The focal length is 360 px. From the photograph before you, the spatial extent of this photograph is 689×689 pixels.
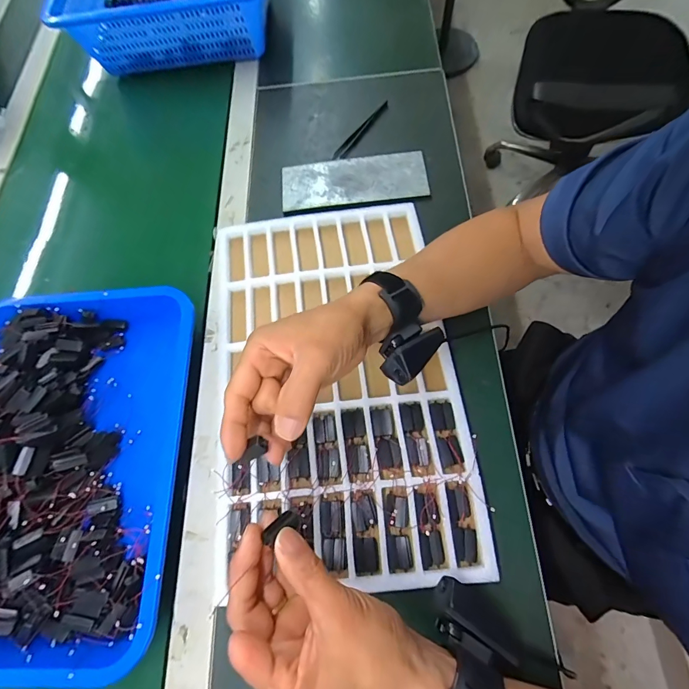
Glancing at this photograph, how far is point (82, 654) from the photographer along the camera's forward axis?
1.021 ft

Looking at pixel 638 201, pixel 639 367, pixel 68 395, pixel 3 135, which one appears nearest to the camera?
pixel 638 201

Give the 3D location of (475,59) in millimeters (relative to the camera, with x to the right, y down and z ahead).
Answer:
(600, -1303, 1661)

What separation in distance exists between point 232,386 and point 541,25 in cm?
150.8

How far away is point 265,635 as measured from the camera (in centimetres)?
23.4

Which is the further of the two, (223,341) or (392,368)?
(223,341)

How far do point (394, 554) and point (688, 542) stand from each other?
21.4 centimetres

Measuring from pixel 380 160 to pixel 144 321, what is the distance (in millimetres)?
374

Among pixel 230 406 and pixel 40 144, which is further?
pixel 40 144

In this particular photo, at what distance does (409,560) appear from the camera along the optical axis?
1.112 feet

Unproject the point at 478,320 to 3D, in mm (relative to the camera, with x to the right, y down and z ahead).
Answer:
(149, -27, 405)

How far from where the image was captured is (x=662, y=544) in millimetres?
259

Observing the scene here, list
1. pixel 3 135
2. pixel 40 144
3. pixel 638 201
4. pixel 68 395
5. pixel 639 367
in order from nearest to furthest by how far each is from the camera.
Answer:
pixel 638 201 → pixel 639 367 → pixel 68 395 → pixel 3 135 → pixel 40 144

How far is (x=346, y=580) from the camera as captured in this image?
32.6 centimetres

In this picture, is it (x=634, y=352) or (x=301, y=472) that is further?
(x=301, y=472)

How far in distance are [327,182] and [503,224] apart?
0.251 metres

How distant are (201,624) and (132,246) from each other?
82.8 centimetres

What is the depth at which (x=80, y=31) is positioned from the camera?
0.517 metres

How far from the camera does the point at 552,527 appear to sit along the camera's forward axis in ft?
1.535

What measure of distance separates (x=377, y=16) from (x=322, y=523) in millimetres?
1001

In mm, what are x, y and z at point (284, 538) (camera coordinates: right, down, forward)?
(-42, 134, 252)

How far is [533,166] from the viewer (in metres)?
1.353

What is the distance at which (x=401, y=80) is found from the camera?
575 millimetres
